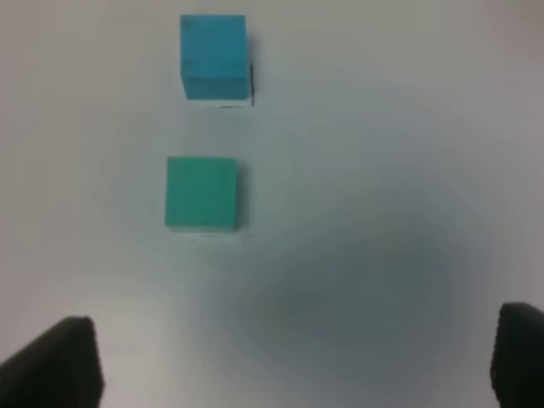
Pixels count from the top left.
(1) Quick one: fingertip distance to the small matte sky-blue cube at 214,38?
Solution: 23.2 centimeters, roughly.
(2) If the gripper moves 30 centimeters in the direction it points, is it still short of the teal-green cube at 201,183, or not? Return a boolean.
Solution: False
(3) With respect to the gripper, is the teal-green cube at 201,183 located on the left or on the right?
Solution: Pretty sure it's left.
